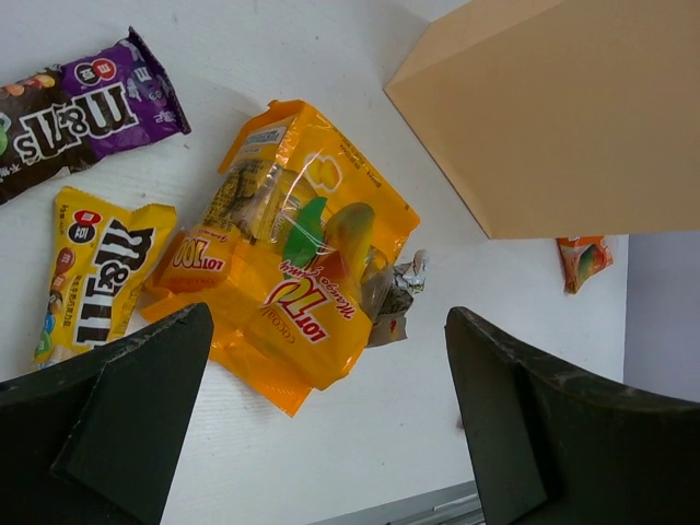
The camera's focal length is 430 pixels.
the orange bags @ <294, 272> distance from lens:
10 inches.
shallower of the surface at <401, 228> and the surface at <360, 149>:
The surface at <401, 228>.
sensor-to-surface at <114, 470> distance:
4 inches.
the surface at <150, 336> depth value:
4 inches.
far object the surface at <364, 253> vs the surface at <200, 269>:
The surface at <364, 253>.
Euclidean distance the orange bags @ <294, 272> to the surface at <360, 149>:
7 inches.
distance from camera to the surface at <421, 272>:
13 inches.
